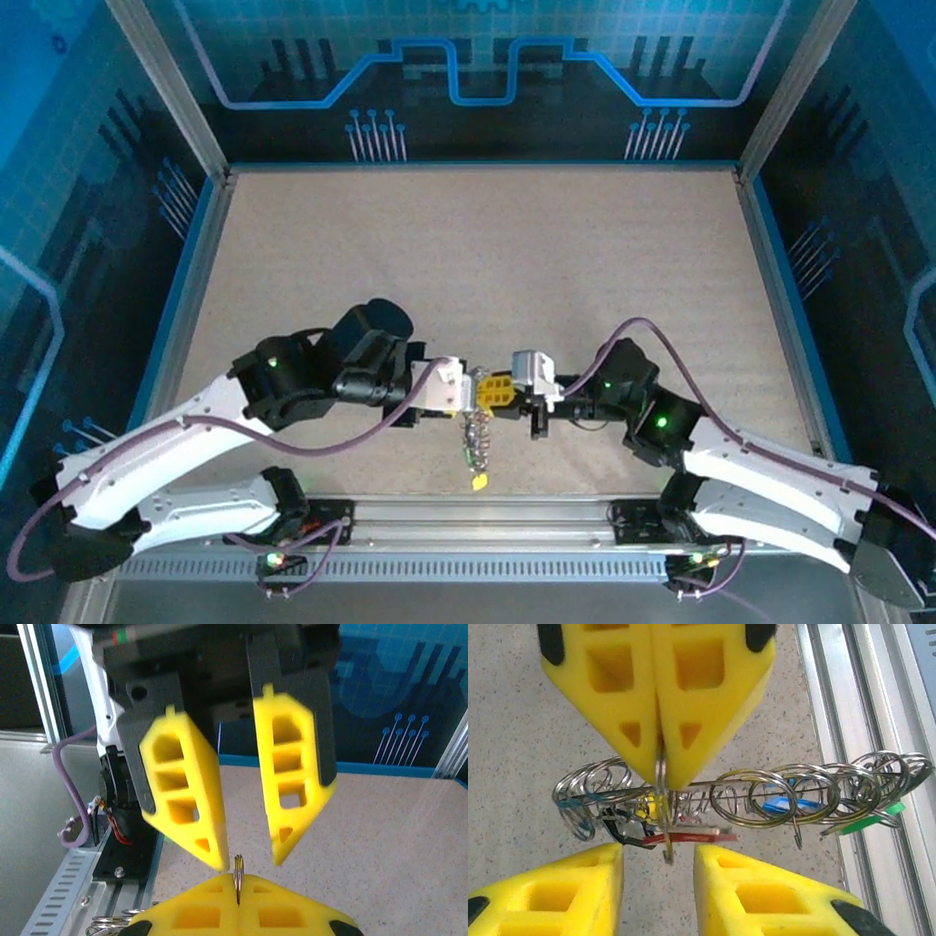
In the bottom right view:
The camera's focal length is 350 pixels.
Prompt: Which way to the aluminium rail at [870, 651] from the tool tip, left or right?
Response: right

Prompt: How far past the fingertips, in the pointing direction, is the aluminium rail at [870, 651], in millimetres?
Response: around 249 mm

